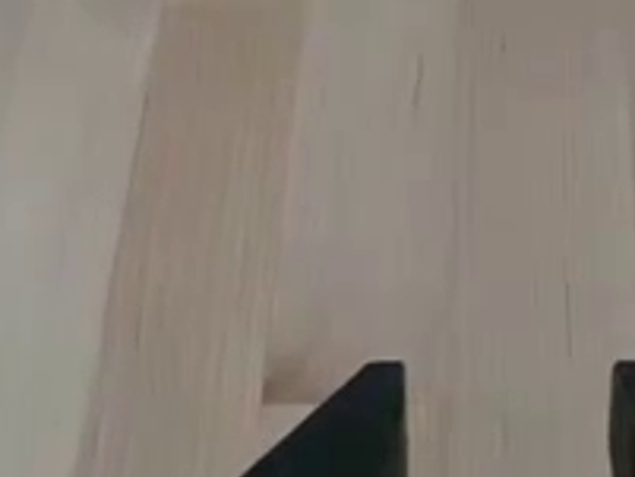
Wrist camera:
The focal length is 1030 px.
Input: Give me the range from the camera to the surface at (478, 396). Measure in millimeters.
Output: 239 millimeters
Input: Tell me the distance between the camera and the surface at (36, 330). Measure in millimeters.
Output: 280 millimeters
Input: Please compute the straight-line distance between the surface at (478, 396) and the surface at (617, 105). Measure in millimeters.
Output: 88 millimeters
